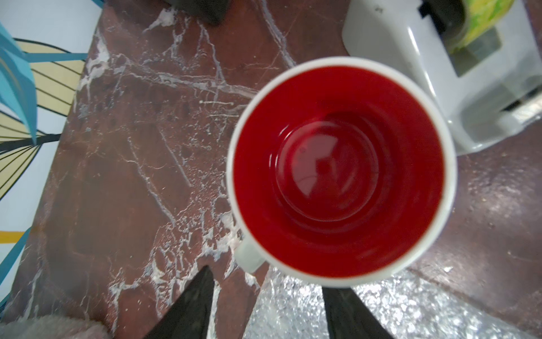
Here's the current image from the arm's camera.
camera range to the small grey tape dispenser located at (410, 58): 10.2 cm.
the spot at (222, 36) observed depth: 17.9 cm.
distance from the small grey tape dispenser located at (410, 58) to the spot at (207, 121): 15.9 cm.
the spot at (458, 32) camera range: 9.3 cm.
